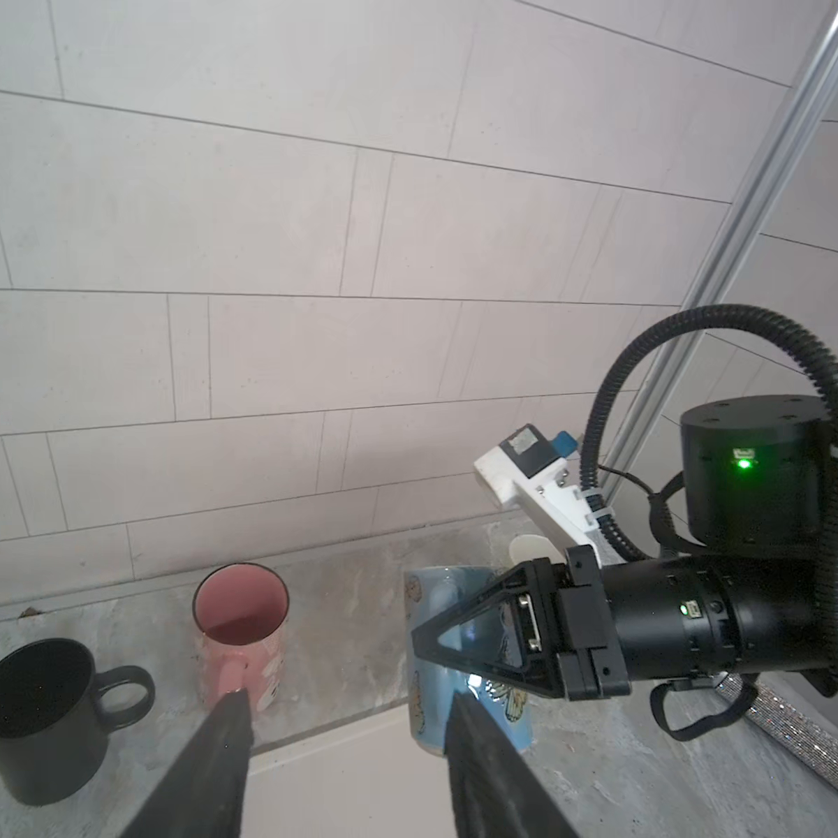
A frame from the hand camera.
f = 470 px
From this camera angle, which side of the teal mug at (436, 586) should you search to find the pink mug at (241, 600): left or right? left
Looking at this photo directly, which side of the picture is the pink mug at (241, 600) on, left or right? left
